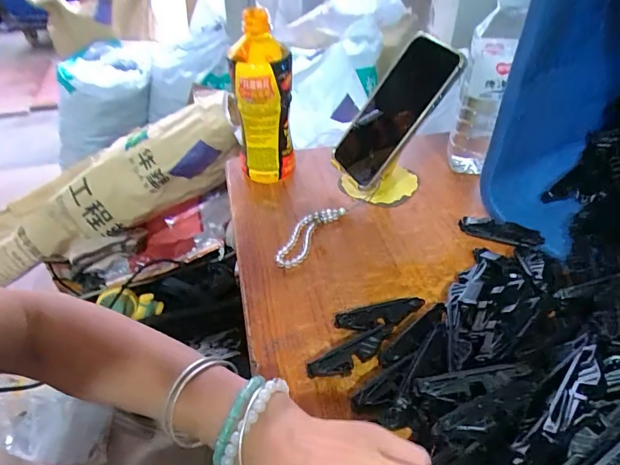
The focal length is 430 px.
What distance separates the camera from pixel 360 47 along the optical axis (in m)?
1.158

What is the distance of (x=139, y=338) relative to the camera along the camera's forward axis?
1.028ft

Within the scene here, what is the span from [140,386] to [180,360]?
0.104 ft

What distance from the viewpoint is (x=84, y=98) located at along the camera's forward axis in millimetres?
1270

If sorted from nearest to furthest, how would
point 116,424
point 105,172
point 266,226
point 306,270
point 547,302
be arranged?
1. point 547,302
2. point 306,270
3. point 266,226
4. point 105,172
5. point 116,424

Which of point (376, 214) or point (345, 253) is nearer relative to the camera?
point (345, 253)

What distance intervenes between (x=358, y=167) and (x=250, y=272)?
0.898 feet

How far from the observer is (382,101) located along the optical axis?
0.595 metres

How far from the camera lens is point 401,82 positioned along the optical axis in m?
0.544

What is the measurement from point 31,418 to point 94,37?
1.144 metres

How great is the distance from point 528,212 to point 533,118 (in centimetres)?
10.3

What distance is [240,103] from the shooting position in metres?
0.479

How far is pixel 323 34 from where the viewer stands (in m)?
1.299

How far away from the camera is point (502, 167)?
0.470 metres

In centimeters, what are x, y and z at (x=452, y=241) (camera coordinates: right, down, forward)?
(15.3, 0.9, 46.0)

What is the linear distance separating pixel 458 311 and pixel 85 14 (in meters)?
1.560

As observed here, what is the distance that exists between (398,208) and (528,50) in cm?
20.2

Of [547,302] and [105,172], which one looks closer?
[547,302]

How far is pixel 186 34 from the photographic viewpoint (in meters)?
2.244

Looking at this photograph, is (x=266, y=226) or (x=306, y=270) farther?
(x=266, y=226)

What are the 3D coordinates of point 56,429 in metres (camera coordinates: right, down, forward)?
(-0.505, 0.394, 0.854)

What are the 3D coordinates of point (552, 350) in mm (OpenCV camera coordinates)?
(175, 86, 309)

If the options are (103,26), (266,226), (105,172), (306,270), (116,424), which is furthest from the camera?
(103,26)
